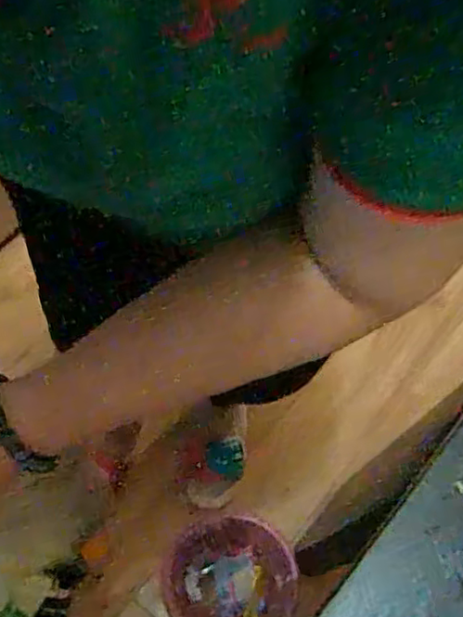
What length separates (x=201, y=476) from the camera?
3.881 feet

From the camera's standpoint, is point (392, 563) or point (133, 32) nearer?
point (133, 32)

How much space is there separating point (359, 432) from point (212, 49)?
1055 millimetres

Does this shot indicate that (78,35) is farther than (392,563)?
No

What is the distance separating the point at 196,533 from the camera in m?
1.138

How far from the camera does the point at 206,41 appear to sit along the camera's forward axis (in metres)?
0.318

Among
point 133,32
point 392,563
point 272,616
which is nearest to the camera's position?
point 133,32

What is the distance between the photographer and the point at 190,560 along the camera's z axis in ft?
3.658

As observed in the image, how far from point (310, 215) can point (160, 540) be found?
100.0 cm

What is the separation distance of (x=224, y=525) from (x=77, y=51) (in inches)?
38.00

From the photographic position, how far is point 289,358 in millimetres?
336

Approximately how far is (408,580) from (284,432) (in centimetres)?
84.4

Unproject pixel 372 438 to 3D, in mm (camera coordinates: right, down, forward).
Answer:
(280, 261, 1229)

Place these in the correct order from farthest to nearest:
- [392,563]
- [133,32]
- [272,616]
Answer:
[272,616], [392,563], [133,32]

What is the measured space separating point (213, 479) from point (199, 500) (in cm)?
4.9

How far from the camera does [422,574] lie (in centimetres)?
45.5

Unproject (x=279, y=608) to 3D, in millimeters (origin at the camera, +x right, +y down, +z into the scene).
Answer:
(87, 537, 1064)

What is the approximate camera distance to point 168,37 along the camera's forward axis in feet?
1.065

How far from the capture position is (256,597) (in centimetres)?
107.7

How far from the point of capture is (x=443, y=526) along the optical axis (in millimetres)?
470

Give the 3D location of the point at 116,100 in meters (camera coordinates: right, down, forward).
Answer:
(-0.060, -0.105, 0.348)

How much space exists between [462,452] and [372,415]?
794 mm

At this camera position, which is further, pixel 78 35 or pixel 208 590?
pixel 208 590
